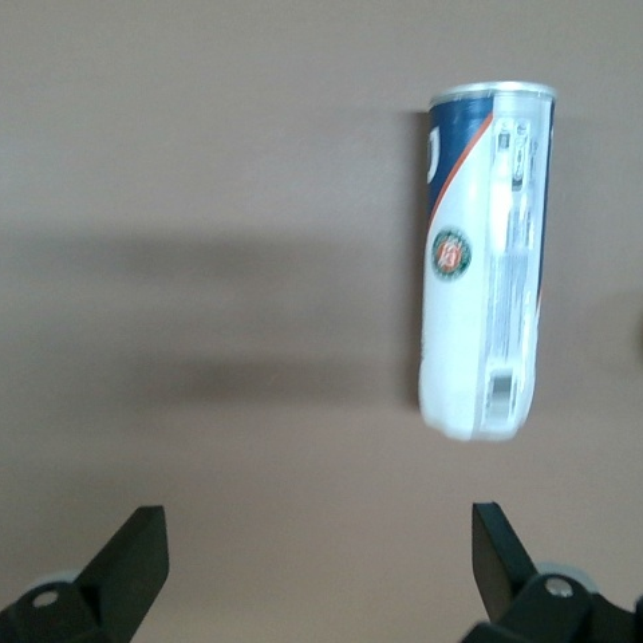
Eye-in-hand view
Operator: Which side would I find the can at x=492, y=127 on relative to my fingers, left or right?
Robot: right
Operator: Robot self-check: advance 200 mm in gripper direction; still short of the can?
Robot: no
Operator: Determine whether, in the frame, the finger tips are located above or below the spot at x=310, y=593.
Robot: above
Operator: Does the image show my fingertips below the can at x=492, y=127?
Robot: yes
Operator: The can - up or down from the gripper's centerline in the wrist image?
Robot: up
